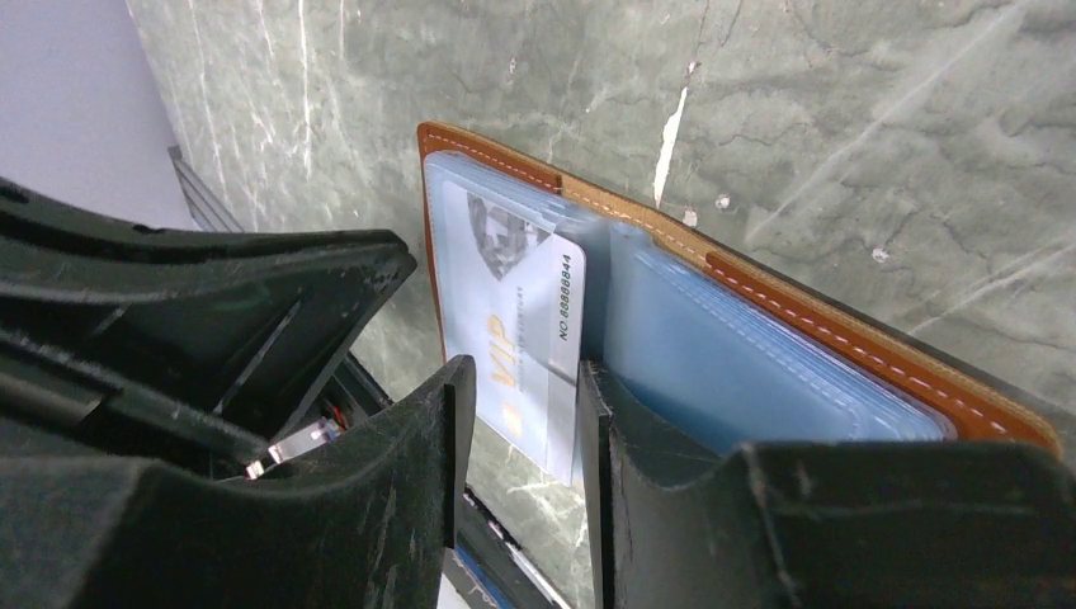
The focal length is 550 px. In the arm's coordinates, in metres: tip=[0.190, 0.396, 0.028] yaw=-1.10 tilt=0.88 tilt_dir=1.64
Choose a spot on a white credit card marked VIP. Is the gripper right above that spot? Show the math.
White credit card marked VIP: pixel (527, 319)
Spot straight below the gripper: (541, 362)
Gap right in the image ≈ -0.005 m
Gap up in the image ≈ 0.012 m
Image right, in the arm's axes = (cos(yaw), sin(yaw)) = (cos(-1.10), sin(-1.10)) = (0.454, -0.891)
Image up, in the arm's axes = (-sin(yaw), cos(yaw)) = (0.891, 0.454)
Move = gap right × image right + gap up × image up = -0.005 × (0.454, -0.891) + 0.012 × (0.891, 0.454) = (0.008, 0.010) m
Target = tip + move = (0.190, 0.396) + (0.008, 0.010) = (0.198, 0.406) m
Distance to move = √(0.008² + 0.010²) = 0.013 m
Lined up (within 0.02 m)? 0.013 < 0.02, so yes
